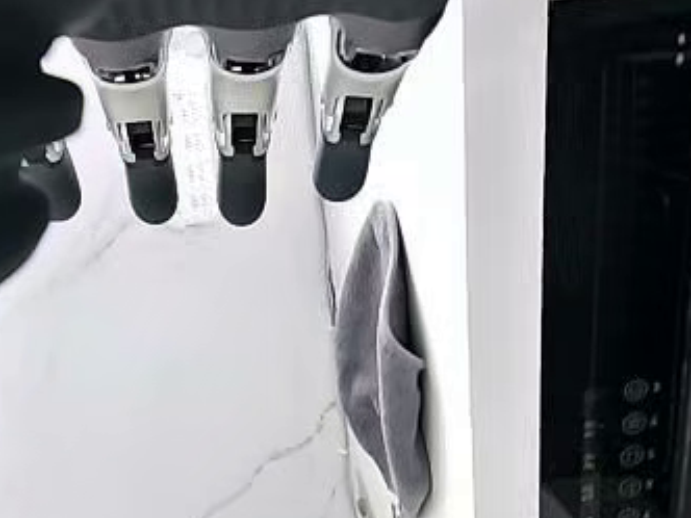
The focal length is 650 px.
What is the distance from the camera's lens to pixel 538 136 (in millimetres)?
362

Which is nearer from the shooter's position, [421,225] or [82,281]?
[421,225]

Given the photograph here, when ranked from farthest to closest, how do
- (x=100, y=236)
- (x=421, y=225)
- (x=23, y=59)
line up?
(x=100, y=236) → (x=421, y=225) → (x=23, y=59)

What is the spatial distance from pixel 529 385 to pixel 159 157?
299mm

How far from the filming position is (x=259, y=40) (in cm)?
13.3

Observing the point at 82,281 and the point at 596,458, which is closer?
the point at 596,458

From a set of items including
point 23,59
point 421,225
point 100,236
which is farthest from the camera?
point 100,236

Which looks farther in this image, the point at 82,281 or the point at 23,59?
the point at 82,281

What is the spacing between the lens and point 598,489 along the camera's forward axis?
0.493 meters

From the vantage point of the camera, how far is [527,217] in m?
0.376

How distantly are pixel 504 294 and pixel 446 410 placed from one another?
0.361 ft

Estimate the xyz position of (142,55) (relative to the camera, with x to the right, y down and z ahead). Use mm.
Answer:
(-43, -44, 137)

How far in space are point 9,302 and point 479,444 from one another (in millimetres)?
731

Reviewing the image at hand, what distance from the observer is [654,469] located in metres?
0.494

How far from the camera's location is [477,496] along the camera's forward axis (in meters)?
0.434

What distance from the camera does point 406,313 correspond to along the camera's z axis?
515 millimetres

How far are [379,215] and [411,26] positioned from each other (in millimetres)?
448

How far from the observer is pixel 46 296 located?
2.922 ft

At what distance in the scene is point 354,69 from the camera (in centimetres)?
13.9

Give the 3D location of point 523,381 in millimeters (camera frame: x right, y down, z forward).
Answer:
(101, 73, 411)

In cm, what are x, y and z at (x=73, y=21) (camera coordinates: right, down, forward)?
(-2.8, -2.5, 6.6)

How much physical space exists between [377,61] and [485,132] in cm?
23.5

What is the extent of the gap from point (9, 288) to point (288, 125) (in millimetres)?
458
